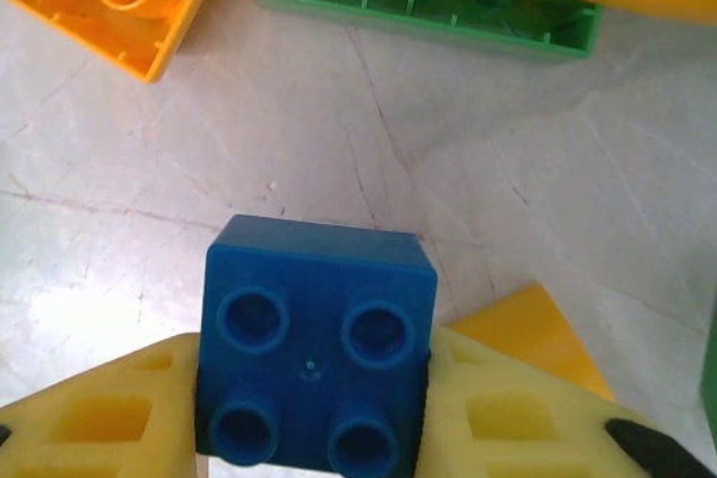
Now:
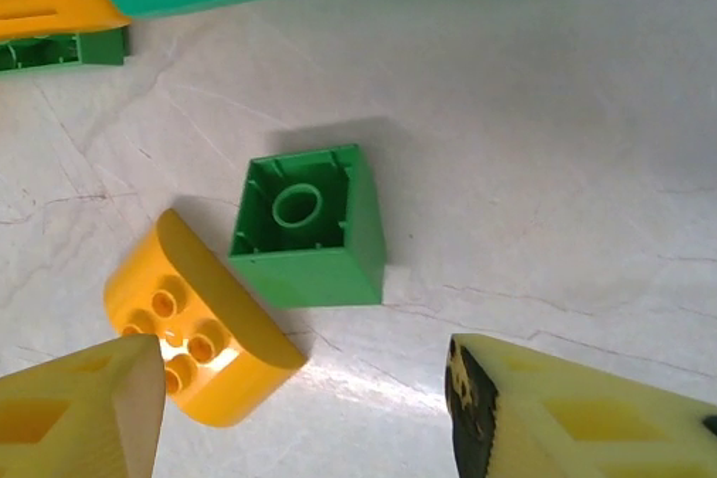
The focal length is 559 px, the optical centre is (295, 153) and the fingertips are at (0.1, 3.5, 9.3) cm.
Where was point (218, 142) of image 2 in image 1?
[654, 214]
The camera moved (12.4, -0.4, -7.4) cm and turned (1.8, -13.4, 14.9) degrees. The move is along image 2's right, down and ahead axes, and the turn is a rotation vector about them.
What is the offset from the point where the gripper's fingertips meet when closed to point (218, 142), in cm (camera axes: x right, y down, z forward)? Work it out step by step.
Same point in image 1: (654, 214)
Lens distortion: small
With the camera's turn undone = (654, 214) rotated by (-1.8, 13.4, -14.9) degrees = (883, 112)
Disparity in x = 883 − 218 = 665 px
Pixels from centre = 883 − 295 = 588 px
Depth = (focal length × move right − pixels from centre × move ahead) ÷ disparity = (559 × 12.4 − 588 × (-7.4)) ÷ 665 = (6931.6 − (-4351.2)) ÷ 665 = 11282.8 ÷ 665 = 17.0 cm
Right of the camera = (x − centre x) × depth ÷ focal length = (218 − 295) × 17.0 ÷ 559 = -2.3 cm
Down from the camera = (y − centre y) × depth ÷ focal length = (142 − 153) × 17.0 ÷ 559 = -0.3 cm
Offset = (right, down, depth) − fingertips = (-2.3, -0.3, 17.0) − (0.1, 3.5, 9.3) = (-2.4, -3.8, 7.7) cm
Would closing now pinch that exact spot? no
